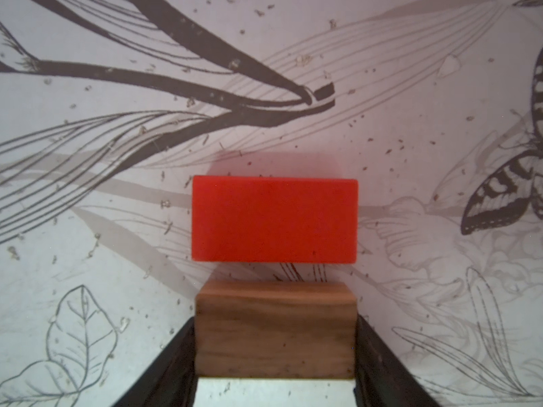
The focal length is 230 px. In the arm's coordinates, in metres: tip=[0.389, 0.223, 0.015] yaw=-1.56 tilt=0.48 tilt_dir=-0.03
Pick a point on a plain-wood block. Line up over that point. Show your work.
Plain-wood block: at (274, 338)
Where the gripper would land: (276, 330)
Gap right in the picture ≈ -0.001 m
Gap up in the picture ≈ 0.004 m
Picture right, in the arm's axes = (cos(yaw), sin(yaw)) = (cos(-1.56), sin(-1.56)) = (0.011, -1.000)
Picture up, in the arm's axes = (-sin(yaw), cos(yaw)) = (1.000, 0.011)
Move = gap right × picture right + gap up × picture up = -0.001 × (0.011, -1.000) + 0.004 × (1.000, 0.011) = (0.004, 0.001) m
Goal = tip + move = (0.389, 0.223) + (0.004, 0.001) = (0.393, 0.224) m
Length of the move = √(0.004² + 0.001²) = 0.004 m
Lined up before the move (within 0.02 m)? 0.004 < 0.02, so yes
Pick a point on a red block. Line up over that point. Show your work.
Red block: at (274, 220)
Where the gripper would land: (276, 330)
Gap right in the picture ≈ -0.002 m
Gap up in the picture ≈ 0.043 m
Picture right, in the arm's axes = (cos(yaw), sin(yaw)) = (cos(-1.56), sin(-1.56)) = (0.011, -1.000)
Picture up, in the arm's axes = (-sin(yaw), cos(yaw)) = (1.000, 0.011)
Move = gap right × picture right + gap up × picture up = -0.002 × (0.011, -1.000) + 0.043 × (1.000, 0.011) = (0.043, 0.002) m
Goal = tip + move = (0.389, 0.223) + (0.043, 0.002) = (0.432, 0.225) m
Length of the move = √(0.043² + 0.002²) = 0.043 m
Lined up before the move (within 0.02 m)? 0.043 ≥ 0.02, so no
